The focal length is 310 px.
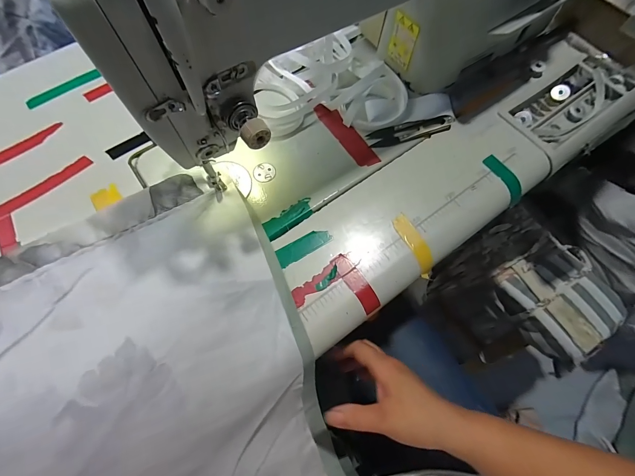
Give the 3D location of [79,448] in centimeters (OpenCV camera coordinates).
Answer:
(-16.8, 14.9, 22.0)

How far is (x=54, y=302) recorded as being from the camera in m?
0.276

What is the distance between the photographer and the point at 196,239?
29.9cm

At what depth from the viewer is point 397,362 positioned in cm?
31.5

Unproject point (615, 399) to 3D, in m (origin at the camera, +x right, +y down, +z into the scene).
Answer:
(0.907, 0.492, 0.948)

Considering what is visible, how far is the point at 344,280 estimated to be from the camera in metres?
0.303

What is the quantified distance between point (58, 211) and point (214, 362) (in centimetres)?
23.9

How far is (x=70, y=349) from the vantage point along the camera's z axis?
24.3 cm

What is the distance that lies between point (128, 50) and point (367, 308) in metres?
0.261

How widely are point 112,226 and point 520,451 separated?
1.397ft

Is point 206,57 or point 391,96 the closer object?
point 206,57

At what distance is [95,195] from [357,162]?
0.288 metres

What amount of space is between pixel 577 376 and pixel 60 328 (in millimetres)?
1282

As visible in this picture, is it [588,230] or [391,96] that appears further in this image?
[588,230]

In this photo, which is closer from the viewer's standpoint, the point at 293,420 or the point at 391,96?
the point at 293,420

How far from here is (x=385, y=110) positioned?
0.378 metres

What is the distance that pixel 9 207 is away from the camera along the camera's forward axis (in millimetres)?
329

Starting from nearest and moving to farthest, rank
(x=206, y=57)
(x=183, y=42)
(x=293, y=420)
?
(x=183, y=42)
(x=206, y=57)
(x=293, y=420)

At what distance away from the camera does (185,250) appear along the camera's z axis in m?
0.289

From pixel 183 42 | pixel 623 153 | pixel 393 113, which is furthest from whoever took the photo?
pixel 623 153

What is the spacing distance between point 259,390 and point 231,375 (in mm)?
30

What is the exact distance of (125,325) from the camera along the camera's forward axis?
251 millimetres

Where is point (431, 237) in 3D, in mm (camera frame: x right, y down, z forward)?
(117, 0, 320)
